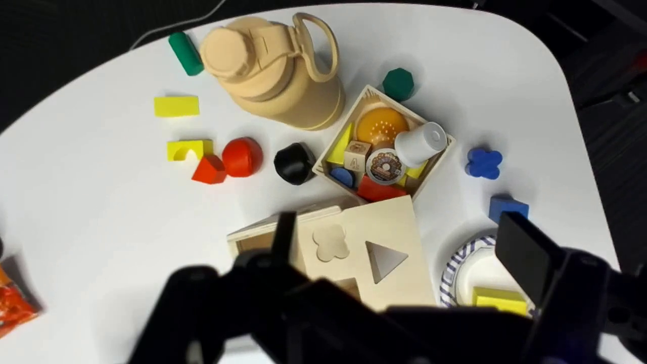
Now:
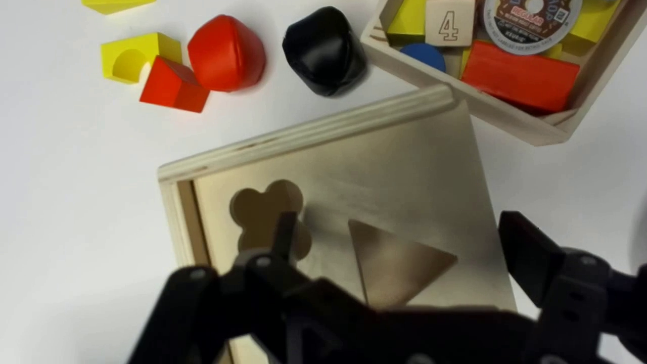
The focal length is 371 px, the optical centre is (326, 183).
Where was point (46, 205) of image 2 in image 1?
[116, 227]
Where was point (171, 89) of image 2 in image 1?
[210, 175]
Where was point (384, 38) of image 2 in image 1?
[322, 171]
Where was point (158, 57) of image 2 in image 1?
[204, 157]
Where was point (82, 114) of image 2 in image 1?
[146, 174]
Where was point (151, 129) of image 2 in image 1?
[191, 188]
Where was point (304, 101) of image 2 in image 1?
[282, 183]
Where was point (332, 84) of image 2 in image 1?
[298, 183]
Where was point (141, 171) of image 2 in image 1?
[183, 212]
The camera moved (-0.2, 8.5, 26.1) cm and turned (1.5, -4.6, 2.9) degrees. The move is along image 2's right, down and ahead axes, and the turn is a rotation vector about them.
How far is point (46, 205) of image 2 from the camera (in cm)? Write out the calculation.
In image 1: (116, 227)
Lens distortion: small
With the camera's turn undone = (116, 227) rotated by (-1.5, 4.6, -2.9) degrees = (156, 244)
Parallax in x = 156 − 46 = 110 px
Pixels from centre = 156 − 326 = -170 px
Depth = (focal length × move right − pixels from centre × move ahead) ÷ parallax = (371 × (-0.2) − (-170) × 26.1) ÷ 110 = (-74.2 − (-4437)) ÷ 110 = 4362.8 ÷ 110 = 39.7 cm
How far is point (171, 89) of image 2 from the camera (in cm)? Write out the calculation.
In image 1: (210, 175)
Lens distortion: small
With the camera's turn undone = (210, 175) rotated by (-1.5, 4.6, -2.9) degrees = (242, 190)
Parallax in y = 190 − 89 = 101 px
Pixels from centre = 190 − 183 = 7 px
Depth = (focal length × move down − pixels from centre × move ahead) ÷ parallax = (371 × 8.5 − 7 × 26.1) ÷ 101 = (3153.5 − 182.7) ÷ 101 = 2970.8 ÷ 101 = 29.4 cm
